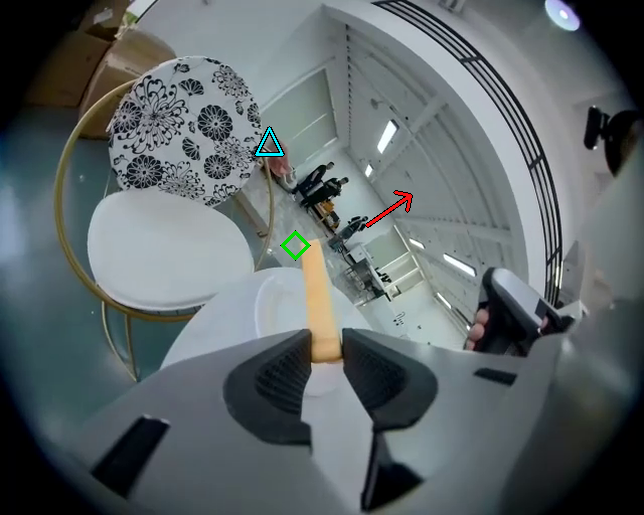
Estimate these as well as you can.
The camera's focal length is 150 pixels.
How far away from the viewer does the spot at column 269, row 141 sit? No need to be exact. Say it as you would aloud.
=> two hundred ninety-six centimetres
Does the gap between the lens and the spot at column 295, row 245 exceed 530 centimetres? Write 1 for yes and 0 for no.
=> 0
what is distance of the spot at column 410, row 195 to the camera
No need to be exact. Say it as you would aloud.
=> three hundred eighty centimetres
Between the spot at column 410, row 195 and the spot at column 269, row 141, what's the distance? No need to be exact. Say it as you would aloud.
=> three hundred ninety-three centimetres
